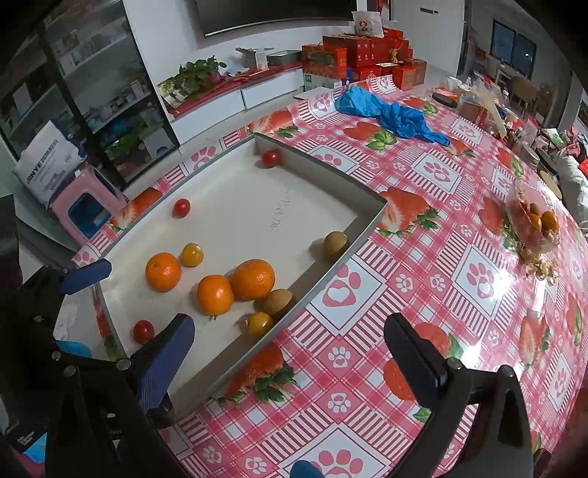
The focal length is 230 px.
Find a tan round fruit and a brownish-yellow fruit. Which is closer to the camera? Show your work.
Tan round fruit: pixel (335, 243), depth ≈ 20.2 cm
Brownish-yellow fruit: pixel (278, 301), depth ≈ 18.1 cm
Comparison: 18.1 < 20.2
Closer to the camera: brownish-yellow fruit
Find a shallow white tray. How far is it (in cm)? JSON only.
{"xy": [276, 214], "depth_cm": 25.3}
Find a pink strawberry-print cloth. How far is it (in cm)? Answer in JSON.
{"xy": [452, 271], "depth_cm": 19.9}
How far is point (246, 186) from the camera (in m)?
0.283
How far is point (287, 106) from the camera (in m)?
0.324
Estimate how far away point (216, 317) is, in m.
0.200
